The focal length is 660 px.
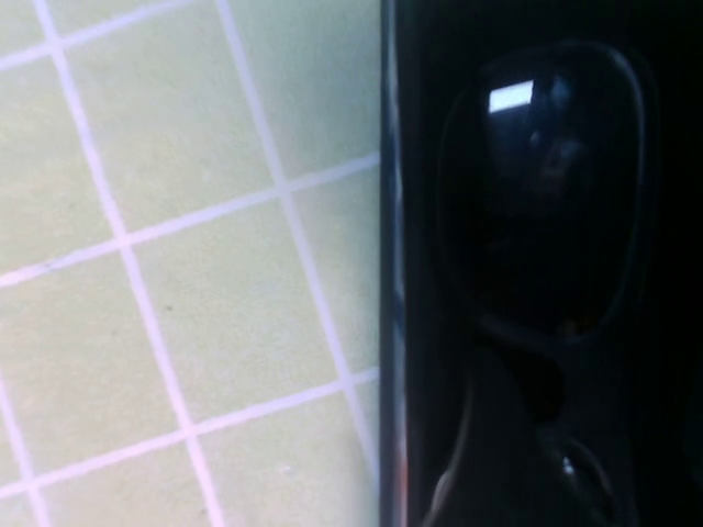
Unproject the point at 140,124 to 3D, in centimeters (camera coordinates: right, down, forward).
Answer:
(-4.8, -3.5, 15.4)

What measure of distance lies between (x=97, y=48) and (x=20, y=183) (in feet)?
0.118

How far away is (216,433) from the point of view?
0.524 feet

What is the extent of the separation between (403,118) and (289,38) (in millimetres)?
32

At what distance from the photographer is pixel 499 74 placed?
0.461ft

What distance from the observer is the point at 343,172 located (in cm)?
15.3

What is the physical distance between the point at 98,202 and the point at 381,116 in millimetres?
68

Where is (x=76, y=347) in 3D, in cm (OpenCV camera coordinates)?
(-6.5, 1.7, 15.9)

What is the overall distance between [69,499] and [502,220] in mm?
121

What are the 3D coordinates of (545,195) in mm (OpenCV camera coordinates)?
(41, -17, 138)

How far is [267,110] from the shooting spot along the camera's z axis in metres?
0.153

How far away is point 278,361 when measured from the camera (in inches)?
6.20

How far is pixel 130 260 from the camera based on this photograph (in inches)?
6.17

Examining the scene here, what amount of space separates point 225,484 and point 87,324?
5.0cm

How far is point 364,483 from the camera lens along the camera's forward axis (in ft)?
0.523

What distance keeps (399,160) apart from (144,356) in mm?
75

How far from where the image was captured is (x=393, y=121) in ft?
0.488

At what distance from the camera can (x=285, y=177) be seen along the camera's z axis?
0.154 m
